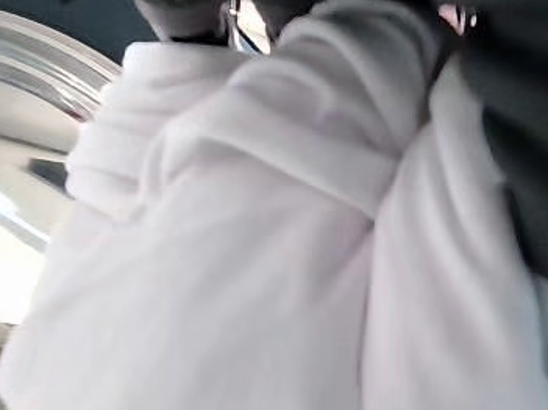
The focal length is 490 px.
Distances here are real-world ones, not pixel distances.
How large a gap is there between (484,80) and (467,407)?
53mm

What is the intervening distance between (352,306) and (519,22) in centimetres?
5.0

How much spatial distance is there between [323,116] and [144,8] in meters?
0.05

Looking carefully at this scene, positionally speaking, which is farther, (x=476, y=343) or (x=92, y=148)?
(x=92, y=148)

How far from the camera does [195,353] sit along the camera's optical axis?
0.265 feet

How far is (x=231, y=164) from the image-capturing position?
9.2cm

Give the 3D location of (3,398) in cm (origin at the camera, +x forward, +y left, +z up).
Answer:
(11.2, 6.1, -4.4)

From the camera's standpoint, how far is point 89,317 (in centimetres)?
9.8

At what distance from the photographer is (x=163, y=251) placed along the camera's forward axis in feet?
0.30

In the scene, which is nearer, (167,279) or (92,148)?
(167,279)

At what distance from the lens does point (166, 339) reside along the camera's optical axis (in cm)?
8.3

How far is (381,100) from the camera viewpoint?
0.09 m

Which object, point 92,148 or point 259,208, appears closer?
point 259,208

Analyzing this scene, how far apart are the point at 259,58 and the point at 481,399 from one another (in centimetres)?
7.1

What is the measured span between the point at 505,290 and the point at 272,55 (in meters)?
0.06

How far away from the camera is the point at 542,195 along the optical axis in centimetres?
7.1

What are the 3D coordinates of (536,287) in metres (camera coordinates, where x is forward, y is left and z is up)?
(0.080, -0.045, -0.014)

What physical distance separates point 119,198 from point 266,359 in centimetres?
5.1

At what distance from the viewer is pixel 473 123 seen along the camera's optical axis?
8.3cm

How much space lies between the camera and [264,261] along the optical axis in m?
0.08

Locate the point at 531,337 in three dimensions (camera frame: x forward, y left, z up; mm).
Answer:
(77, -44, -22)
